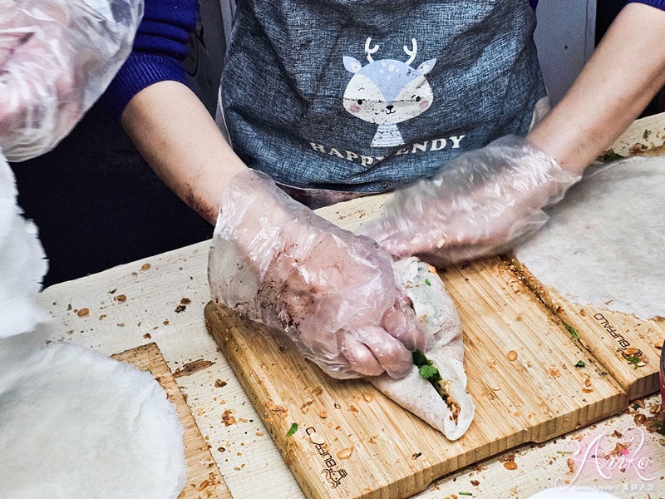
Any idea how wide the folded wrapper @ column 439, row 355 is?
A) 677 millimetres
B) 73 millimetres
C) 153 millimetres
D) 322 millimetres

B) 73 millimetres

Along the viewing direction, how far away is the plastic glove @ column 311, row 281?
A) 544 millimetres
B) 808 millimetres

B) 808 millimetres

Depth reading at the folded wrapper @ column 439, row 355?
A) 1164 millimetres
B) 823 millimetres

B) 823 millimetres

